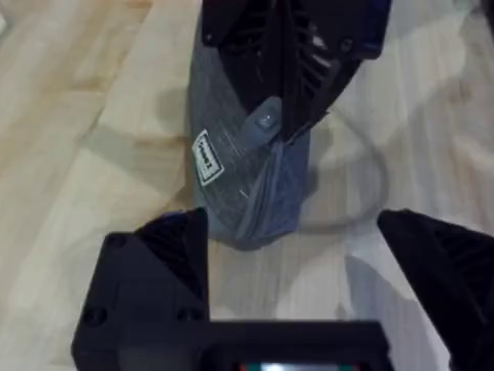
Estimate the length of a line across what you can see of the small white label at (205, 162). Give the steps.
Physical size ≈ 3.2 cm
Endpoints: (195, 139), (214, 180)
Apparent size = √((214 − 195)² + (180 − 139)²) = 45 px
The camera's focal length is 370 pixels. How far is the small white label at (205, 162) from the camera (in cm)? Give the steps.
Depth = focal length × physical size / apparent size = 370 × 3.2 / 45 = 26.3 cm
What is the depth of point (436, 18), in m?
0.418
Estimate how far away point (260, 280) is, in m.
0.258
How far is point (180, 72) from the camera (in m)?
0.383
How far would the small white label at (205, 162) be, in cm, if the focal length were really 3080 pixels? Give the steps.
Depth = focal length × physical size / apparent size = 3080 × 3.2 / 45 = 219.0 cm
